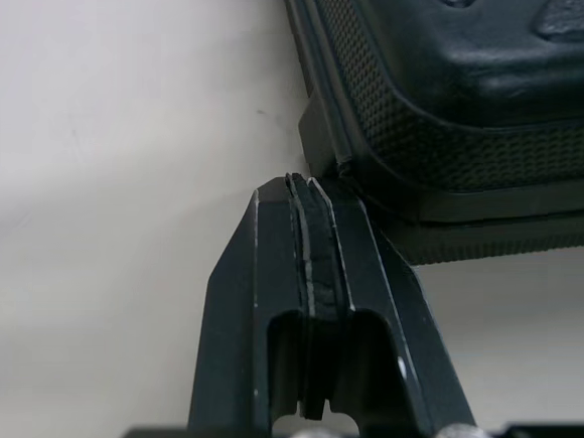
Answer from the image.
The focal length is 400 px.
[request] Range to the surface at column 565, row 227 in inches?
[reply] 3.1 inches
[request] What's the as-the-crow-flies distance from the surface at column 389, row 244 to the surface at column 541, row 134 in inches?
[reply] 1.1 inches
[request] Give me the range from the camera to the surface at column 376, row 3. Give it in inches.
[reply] 2.7 inches
